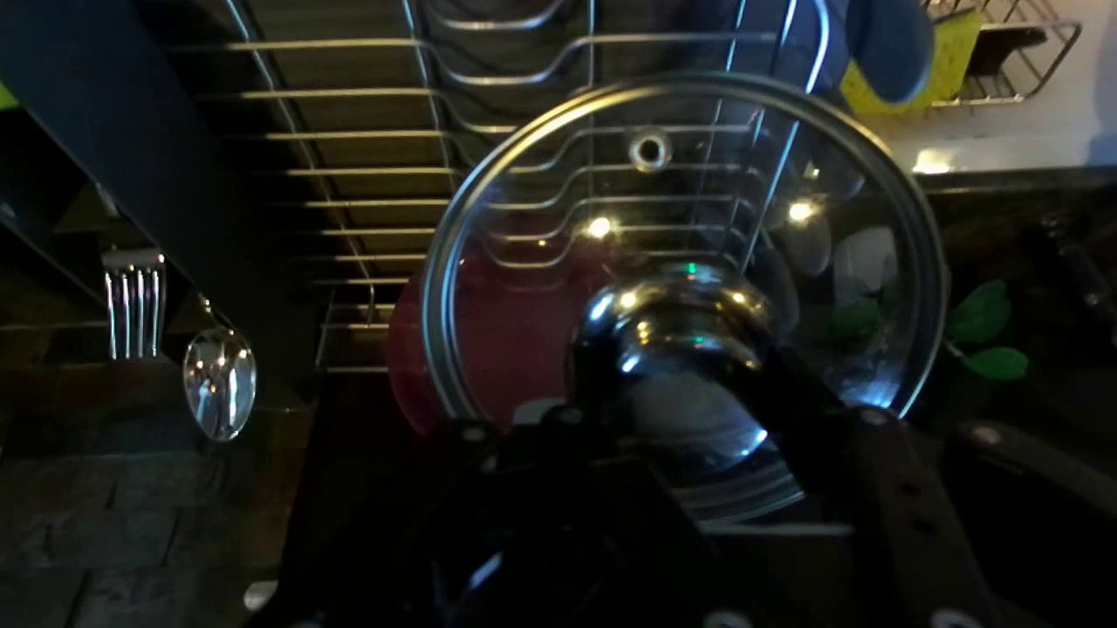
the fork seen at column 133, row 300 camera depth - 31.5 cm
the fork seen at column 133, row 300 estimated length - 5.4 cm
